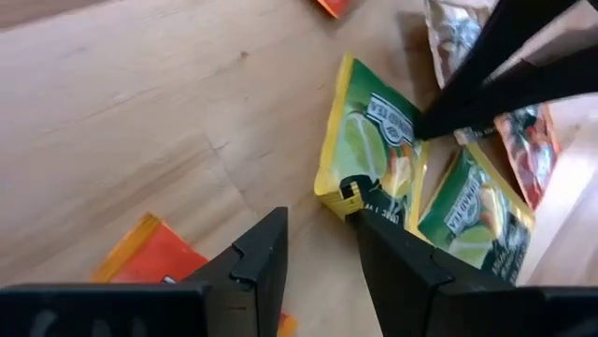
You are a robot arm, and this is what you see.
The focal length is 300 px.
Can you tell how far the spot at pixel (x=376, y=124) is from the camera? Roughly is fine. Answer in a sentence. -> From where the picture was taken, the spot at pixel (x=376, y=124) is about 13 centimeters away.
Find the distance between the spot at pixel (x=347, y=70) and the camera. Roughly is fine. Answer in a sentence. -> Relative to the camera, the spot at pixel (x=347, y=70) sits at a depth of 13 centimeters.
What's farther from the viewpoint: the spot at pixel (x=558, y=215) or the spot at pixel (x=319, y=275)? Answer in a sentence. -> Looking at the spot at pixel (x=558, y=215) and the spot at pixel (x=319, y=275), the one further back is the spot at pixel (x=558, y=215).
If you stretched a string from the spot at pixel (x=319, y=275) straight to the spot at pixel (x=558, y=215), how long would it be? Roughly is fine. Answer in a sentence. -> The 3D distance between the spot at pixel (x=319, y=275) and the spot at pixel (x=558, y=215) comes to 20 centimeters.
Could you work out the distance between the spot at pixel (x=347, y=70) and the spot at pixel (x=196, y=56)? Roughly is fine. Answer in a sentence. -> Taking depth into account, the spot at pixel (x=347, y=70) and the spot at pixel (x=196, y=56) are 6 centimeters apart.
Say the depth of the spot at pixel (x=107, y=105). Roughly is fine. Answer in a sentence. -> From the lens, the spot at pixel (x=107, y=105) is about 9 centimeters away.
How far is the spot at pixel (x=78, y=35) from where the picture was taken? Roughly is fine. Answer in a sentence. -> The depth at the spot at pixel (x=78, y=35) is 9 centimeters.
